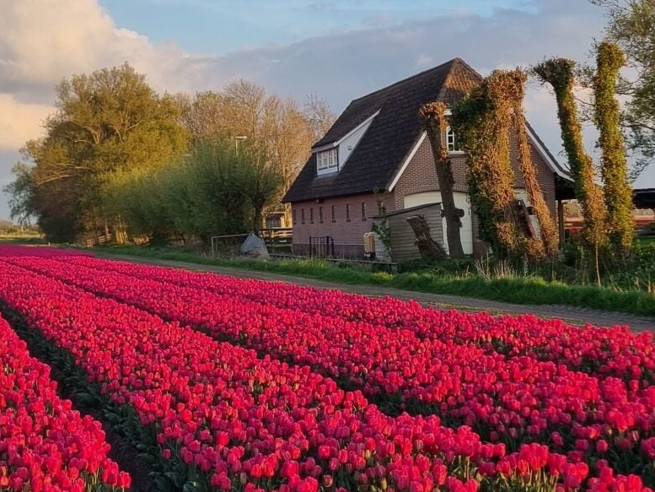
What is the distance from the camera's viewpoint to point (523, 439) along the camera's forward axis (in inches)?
259

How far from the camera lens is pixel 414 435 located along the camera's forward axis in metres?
5.75

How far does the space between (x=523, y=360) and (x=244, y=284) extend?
11.2 m

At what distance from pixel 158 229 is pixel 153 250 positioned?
6.25 metres

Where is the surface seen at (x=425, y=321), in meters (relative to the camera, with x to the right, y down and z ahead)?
(1.46, 1.14, 11.94)

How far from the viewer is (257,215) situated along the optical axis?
1837 inches

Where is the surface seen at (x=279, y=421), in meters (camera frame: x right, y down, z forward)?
(-0.40, 1.43, 6.38)

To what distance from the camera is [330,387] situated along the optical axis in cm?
767

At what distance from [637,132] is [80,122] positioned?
48586 mm

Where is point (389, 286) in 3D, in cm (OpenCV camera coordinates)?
(183, 120, 2344)

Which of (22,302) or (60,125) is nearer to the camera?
(22,302)

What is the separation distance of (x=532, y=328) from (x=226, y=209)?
3617 centimetres

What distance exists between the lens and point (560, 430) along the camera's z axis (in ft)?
21.9

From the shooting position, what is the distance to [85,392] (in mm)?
9202

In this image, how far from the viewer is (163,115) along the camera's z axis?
74.0 meters

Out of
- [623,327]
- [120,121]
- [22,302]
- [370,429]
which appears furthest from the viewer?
[120,121]

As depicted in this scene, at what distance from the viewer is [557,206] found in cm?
3684

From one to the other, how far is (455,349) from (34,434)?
5.15 meters

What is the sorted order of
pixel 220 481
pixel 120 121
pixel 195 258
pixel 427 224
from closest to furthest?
1. pixel 220 481
2. pixel 427 224
3. pixel 195 258
4. pixel 120 121

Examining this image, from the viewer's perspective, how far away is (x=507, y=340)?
10347 millimetres

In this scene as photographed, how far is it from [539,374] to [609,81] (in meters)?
17.2
